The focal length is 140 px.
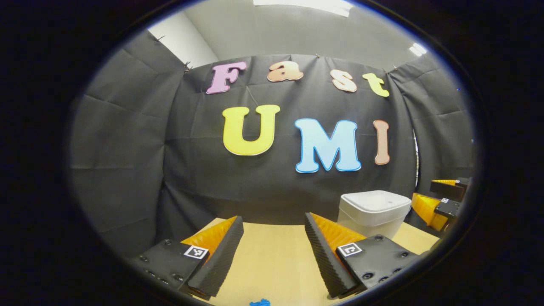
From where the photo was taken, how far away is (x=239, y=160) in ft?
2.034

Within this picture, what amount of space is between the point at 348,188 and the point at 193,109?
936 millimetres

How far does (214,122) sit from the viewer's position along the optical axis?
0.640 metres

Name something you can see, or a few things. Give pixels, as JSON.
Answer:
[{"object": "bin", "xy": [372, 212]}]

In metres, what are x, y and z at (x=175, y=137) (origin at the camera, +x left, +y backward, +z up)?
(0.550, -0.637, 0.120)

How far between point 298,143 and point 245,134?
0.816 ft

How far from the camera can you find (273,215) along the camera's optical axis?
0.593m

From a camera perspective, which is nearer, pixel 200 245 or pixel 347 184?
pixel 200 245

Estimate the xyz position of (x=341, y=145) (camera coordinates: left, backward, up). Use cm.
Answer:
(-31.4, -55.3, 5.3)

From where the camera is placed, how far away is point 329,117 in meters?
0.575

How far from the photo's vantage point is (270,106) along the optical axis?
61.6 centimetres

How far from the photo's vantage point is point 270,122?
611 millimetres

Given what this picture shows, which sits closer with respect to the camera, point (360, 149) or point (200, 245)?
point (200, 245)

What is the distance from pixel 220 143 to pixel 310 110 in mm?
469

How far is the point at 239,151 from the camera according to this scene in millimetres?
604

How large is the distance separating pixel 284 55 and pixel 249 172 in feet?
2.755

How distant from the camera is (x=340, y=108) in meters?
0.574
